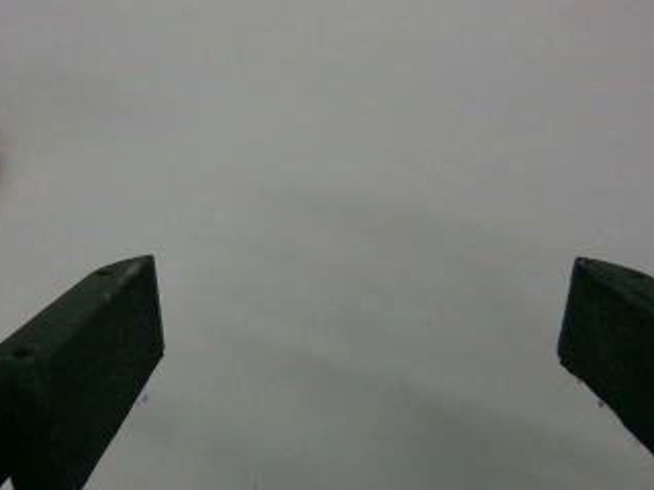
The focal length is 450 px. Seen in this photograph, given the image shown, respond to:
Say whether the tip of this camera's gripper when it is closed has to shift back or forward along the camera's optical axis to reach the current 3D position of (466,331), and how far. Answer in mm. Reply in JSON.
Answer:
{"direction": "forward", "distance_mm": 28}

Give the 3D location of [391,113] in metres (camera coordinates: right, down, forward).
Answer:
(0.030, -0.062, 0.210)

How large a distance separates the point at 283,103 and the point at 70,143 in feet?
0.317

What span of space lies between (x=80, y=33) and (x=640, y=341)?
295 millimetres

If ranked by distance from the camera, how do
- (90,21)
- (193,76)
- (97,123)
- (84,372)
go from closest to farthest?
(84,372)
(97,123)
(193,76)
(90,21)

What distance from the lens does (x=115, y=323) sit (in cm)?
7.1

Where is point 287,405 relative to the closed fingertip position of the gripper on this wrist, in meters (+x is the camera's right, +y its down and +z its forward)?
(-0.018, 0.039, 0.012)

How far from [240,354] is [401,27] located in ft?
0.721

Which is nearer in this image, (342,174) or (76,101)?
(342,174)

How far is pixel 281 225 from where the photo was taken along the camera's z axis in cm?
16.5

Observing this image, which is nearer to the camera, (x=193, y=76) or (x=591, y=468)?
(x=591, y=468)

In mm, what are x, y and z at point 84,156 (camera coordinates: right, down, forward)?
(-103, -38, 186)

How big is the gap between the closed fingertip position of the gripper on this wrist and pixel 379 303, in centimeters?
3.7

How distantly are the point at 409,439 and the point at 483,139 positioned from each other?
5.39 inches

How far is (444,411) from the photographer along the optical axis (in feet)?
0.409

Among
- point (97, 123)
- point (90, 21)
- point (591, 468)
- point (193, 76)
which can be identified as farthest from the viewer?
point (90, 21)

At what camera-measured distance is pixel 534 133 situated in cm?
20.4

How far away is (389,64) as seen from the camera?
0.238m

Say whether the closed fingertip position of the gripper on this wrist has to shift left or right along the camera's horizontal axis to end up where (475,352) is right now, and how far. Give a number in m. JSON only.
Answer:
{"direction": "right", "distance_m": 0.038}

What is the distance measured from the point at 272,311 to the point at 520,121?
0.491 ft

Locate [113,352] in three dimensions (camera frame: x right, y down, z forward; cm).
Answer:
(-3.4, 1.7, 7.1)

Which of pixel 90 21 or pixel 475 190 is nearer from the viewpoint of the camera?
pixel 475 190

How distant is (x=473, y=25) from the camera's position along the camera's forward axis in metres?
0.267

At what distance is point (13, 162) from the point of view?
7.19 inches

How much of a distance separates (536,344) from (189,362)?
0.106 meters

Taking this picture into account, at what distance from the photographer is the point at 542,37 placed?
10.27 inches

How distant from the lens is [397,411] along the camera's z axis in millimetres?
124
